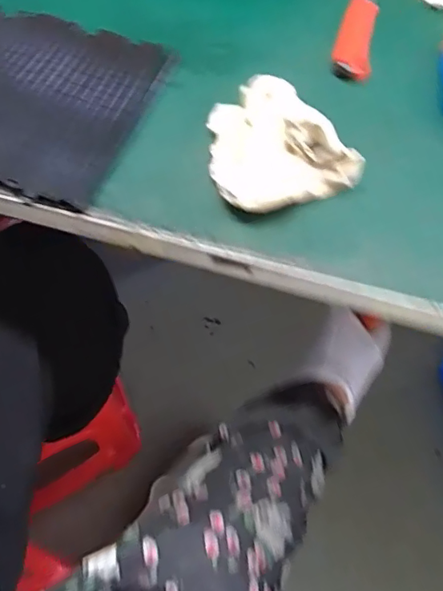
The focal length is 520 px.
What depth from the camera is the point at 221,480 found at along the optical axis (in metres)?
0.342

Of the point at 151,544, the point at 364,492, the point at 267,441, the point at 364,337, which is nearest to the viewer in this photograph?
the point at 151,544

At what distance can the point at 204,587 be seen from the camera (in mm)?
285

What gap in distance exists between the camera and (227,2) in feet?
1.441

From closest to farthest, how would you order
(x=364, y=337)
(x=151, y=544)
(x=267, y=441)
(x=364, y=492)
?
(x=151, y=544) → (x=267, y=441) → (x=364, y=337) → (x=364, y=492)

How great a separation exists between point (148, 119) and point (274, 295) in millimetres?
780

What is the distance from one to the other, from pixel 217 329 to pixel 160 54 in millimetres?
772

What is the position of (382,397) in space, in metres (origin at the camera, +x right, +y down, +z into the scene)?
(0.333, 0.195, 1.129)

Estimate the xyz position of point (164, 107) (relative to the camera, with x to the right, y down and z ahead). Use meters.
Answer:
(-0.042, -0.140, 0.361)

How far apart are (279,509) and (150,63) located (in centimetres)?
31.9

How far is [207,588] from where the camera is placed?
285 millimetres

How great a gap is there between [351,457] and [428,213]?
90.3 centimetres

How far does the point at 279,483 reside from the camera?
334mm

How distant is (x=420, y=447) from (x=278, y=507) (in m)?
0.835

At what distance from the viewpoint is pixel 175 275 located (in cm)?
114.6

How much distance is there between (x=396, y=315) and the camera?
0.291 metres

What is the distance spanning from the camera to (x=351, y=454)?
3.718ft

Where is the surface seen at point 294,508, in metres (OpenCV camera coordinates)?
(0.043, 0.118, 0.332)

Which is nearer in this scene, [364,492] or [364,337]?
[364,337]

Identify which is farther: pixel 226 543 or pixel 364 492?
pixel 364 492

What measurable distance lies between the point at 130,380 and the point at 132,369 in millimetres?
22

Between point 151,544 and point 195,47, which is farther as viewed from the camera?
point 195,47

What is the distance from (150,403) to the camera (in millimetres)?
1075
